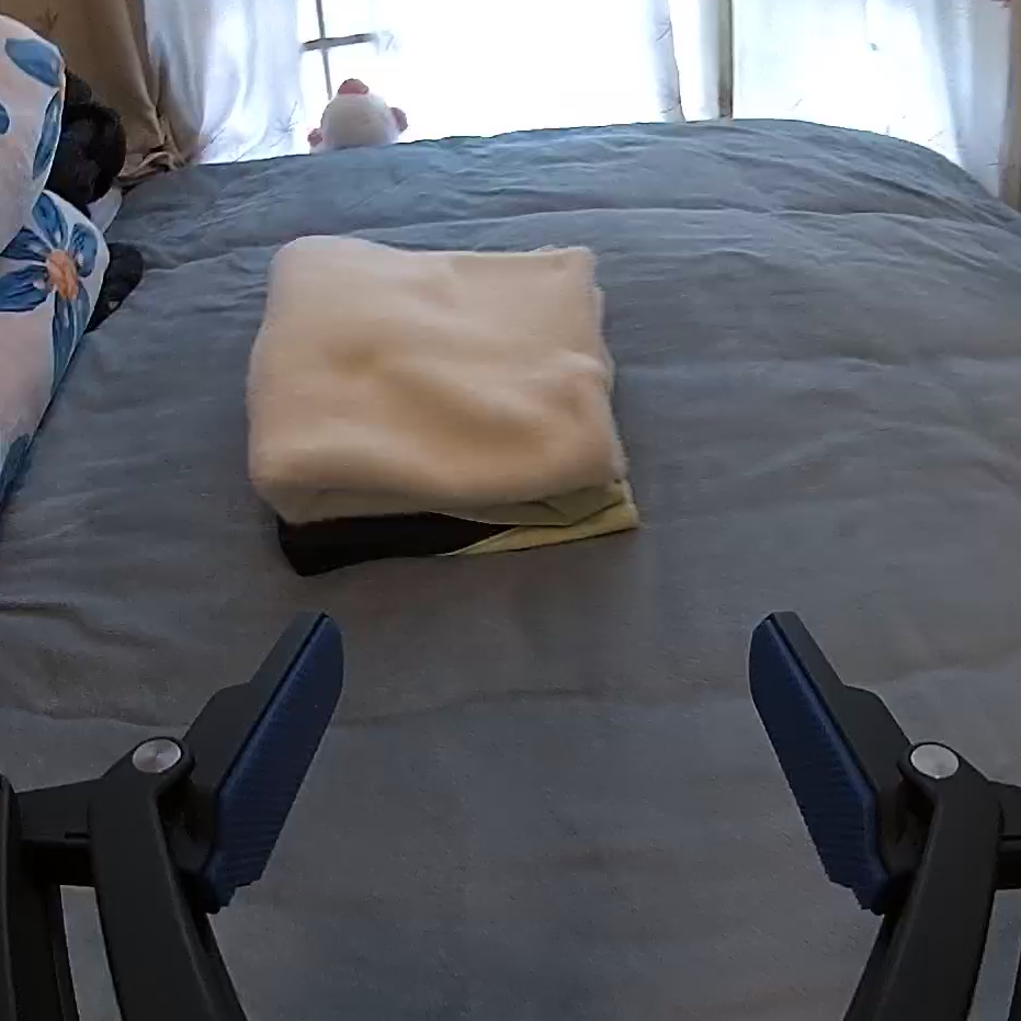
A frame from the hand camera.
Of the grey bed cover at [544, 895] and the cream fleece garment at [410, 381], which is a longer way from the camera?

The cream fleece garment is farther.

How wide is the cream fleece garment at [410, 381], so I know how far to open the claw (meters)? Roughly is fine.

Just about 0.27 meters.

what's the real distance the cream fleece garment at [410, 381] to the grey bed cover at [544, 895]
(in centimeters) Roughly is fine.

My estimate is 35 centimeters.

